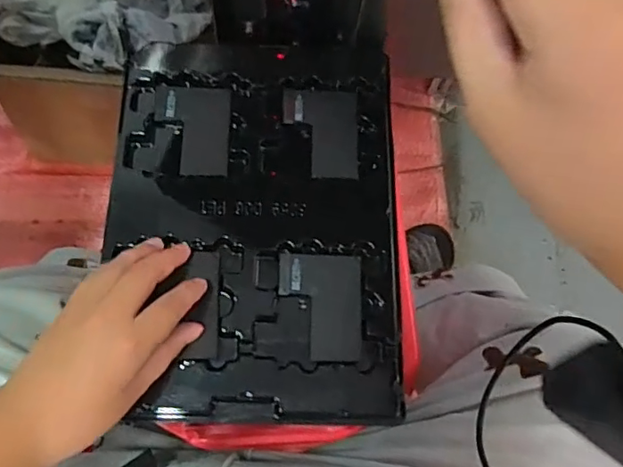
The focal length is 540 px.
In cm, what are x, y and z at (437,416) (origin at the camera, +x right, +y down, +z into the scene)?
(11.1, 16.2, 48.1)

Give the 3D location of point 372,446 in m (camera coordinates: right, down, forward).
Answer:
(0.052, 0.180, 0.456)

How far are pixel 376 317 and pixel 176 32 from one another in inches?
25.54

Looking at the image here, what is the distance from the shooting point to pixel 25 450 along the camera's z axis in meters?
0.27

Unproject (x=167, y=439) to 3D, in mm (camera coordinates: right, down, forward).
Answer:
(-123, 176, 453)

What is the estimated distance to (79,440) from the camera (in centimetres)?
29.3

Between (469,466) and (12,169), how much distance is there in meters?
0.99

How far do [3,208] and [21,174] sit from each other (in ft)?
0.27

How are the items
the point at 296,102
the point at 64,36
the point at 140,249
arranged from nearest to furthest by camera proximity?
the point at 140,249 → the point at 296,102 → the point at 64,36

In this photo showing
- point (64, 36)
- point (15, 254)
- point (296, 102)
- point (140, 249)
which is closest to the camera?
point (140, 249)

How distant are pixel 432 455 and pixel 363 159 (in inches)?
9.51

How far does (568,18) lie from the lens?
13.0 cm

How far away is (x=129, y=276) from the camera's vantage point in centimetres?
32.9

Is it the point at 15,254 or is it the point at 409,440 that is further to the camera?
the point at 15,254

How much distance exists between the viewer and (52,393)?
0.28 m

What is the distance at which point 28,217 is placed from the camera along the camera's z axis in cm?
105.1

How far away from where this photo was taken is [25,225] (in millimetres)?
1009

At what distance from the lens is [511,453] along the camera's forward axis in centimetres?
43.3

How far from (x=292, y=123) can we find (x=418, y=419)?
283 millimetres

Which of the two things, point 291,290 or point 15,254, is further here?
point 15,254

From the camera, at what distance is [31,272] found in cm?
55.0

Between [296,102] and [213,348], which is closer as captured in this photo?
[213,348]

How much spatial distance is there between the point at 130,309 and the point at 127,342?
0.076ft
